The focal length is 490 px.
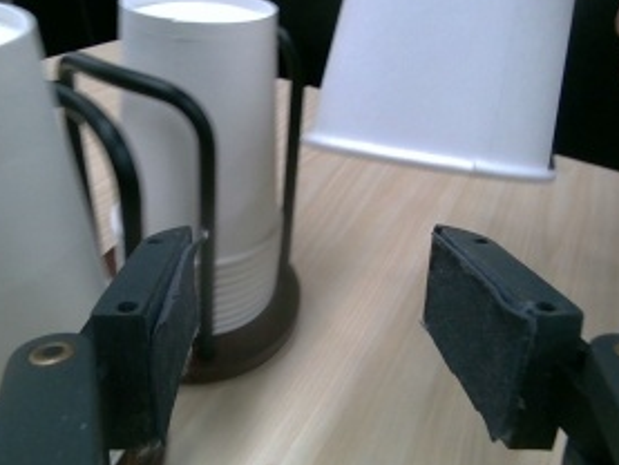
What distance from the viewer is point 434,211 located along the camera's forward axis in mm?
355

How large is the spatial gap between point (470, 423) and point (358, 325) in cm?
6.7

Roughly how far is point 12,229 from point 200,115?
0.063 m

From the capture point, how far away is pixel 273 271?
0.750 feet

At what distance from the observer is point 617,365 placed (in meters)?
0.066

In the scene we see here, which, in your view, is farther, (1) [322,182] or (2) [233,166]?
(1) [322,182]

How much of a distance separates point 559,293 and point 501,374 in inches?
0.60

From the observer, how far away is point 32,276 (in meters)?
0.107

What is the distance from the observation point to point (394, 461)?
0.638ft

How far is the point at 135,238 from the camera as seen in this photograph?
12.2 centimetres

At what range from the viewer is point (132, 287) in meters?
0.076

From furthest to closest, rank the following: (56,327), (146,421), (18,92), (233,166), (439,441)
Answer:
(439,441) → (233,166) → (56,327) → (18,92) → (146,421)

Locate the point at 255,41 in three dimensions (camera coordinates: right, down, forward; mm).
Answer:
(-18, -63, 160)

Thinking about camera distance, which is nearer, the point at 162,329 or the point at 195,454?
the point at 162,329

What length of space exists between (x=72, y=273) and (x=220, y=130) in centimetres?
7.1

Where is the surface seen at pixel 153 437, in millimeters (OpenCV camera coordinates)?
(-24, 32, 73)

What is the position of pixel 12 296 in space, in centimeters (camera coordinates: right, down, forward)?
(-6.7, 1.5, 10.4)

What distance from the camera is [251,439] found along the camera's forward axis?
19.2 cm

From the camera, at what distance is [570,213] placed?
1.250ft

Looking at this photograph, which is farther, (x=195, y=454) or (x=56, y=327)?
(x=195, y=454)

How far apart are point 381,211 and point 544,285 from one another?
26.6 cm

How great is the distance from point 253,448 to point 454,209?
23.8 cm

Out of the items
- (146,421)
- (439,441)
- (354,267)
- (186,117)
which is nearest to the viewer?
(146,421)
